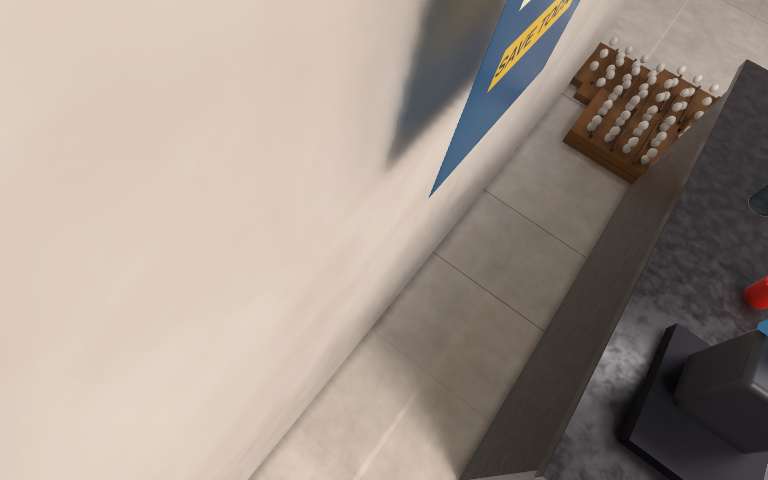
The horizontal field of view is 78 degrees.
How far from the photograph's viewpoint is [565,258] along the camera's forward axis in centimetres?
264.1

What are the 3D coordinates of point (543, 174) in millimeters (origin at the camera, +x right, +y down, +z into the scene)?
(985, -405, 2918)

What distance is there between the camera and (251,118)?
43.7 cm

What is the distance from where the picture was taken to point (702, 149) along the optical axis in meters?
1.832

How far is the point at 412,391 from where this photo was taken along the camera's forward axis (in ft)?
7.118

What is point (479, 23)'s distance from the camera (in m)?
0.829

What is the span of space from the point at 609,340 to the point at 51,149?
1435 mm

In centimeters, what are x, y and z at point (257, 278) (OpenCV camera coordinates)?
(-18.4, 5.6, 68.7)

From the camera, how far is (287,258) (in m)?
0.741

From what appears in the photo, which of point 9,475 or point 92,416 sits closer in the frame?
point 9,475

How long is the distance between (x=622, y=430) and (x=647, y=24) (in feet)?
12.371

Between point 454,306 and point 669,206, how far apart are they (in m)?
1.069

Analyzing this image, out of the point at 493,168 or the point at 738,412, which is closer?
the point at 738,412

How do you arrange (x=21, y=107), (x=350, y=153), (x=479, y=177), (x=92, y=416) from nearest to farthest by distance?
(x=21, y=107)
(x=92, y=416)
(x=350, y=153)
(x=479, y=177)

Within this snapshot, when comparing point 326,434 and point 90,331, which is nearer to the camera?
point 90,331

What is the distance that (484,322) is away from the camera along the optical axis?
2.385 metres

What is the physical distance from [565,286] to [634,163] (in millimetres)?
964

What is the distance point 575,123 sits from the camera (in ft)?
9.859

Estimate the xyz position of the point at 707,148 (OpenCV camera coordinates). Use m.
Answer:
(1.258, -0.356, 1.838)

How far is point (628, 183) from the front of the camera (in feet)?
9.781

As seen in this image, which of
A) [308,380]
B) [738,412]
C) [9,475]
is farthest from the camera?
[308,380]

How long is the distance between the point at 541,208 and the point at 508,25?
236.8 centimetres

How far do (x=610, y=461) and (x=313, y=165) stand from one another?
1123 millimetres
